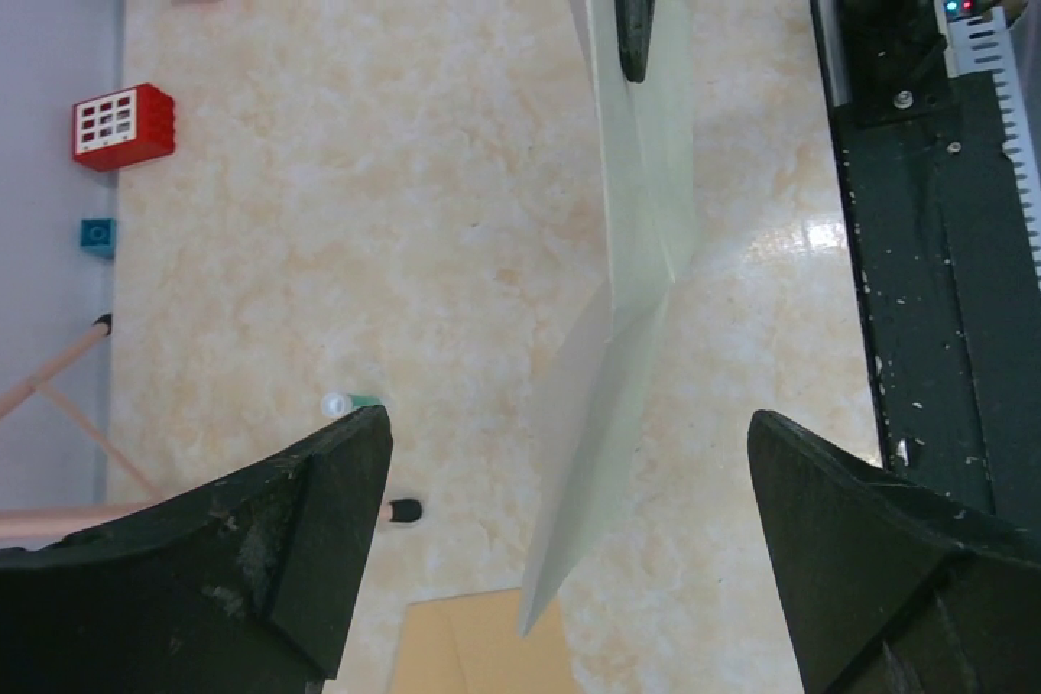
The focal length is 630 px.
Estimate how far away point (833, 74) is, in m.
0.500
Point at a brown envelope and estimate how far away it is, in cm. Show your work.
Position in the image: (461, 657)
Edge pixels: (401, 641), (564, 641)
Span in the image = 564 - 401 = 163 px
Physical span: about 13.8 cm
Depth = focal length * physical span / span in the image = 630 * 13.8 / 163 = 53.3 cm
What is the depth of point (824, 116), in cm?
49.9
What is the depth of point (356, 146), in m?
0.596
